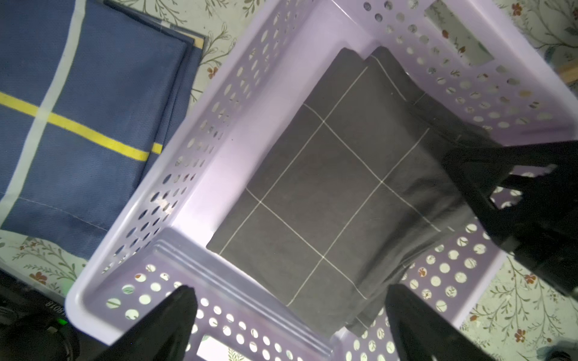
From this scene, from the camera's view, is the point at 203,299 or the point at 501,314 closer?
the point at 203,299

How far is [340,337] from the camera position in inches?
9.43

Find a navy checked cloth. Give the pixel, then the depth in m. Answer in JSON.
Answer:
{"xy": [78, 109], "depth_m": 0.187}

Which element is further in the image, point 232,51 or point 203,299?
point 203,299

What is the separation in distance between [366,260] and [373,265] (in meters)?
0.011

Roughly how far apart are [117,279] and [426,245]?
0.289m

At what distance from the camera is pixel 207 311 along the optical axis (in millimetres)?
196

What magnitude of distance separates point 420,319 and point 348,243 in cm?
15.8

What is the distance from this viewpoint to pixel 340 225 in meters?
0.224

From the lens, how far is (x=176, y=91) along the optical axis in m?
0.199

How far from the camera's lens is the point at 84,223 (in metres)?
0.191

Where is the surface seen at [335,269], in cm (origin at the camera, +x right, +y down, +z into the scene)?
(5.4, 9.5, 22.9)

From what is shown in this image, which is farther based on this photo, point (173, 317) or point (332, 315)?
point (332, 315)

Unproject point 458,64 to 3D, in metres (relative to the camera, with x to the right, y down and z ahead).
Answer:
(0.159, -0.101, 0.188)

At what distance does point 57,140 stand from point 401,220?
0.346 meters

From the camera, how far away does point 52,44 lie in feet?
0.591

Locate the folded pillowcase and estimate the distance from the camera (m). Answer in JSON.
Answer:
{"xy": [328, 188], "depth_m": 0.221}

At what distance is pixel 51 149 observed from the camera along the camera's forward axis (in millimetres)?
185

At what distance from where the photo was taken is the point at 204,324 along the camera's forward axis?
0.182 metres
